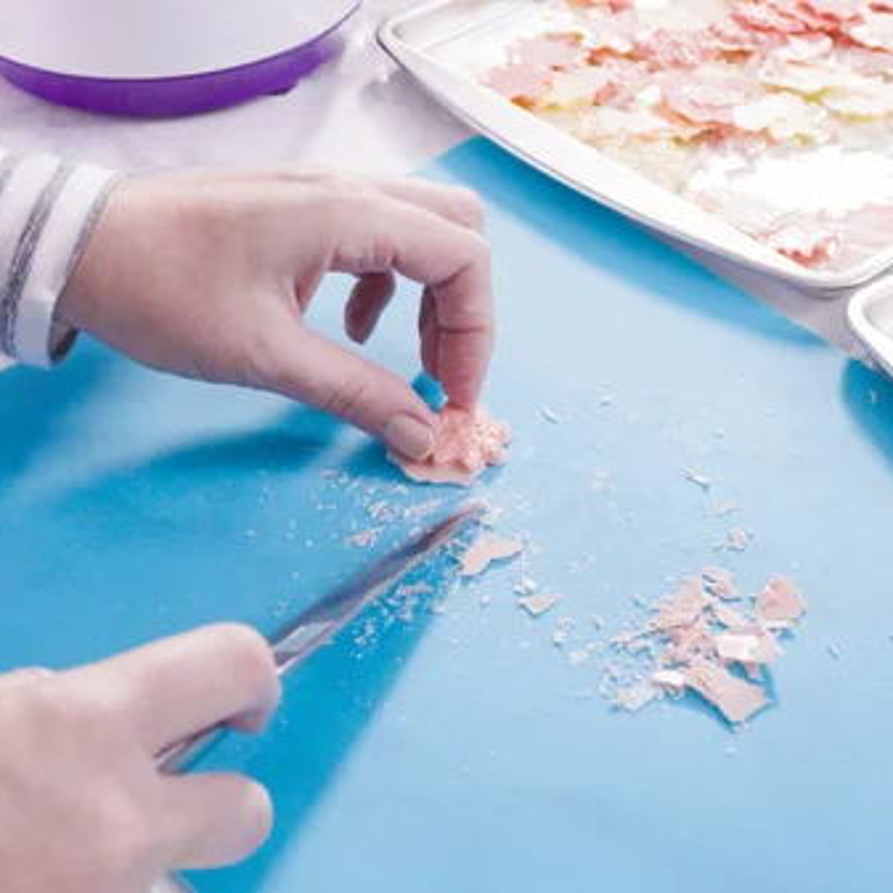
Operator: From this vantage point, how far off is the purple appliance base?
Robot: Around 90.3cm.
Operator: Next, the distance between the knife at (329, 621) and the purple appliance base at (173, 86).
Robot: Around 28.4cm.
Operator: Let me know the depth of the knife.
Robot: Around 70.8cm.
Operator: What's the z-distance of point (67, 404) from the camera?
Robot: Around 78.9cm.
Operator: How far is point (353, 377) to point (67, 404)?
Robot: Around 10.5cm.
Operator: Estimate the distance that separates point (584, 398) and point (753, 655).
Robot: Around 12.8cm.
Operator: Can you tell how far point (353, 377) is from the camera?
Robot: Around 75.6cm.
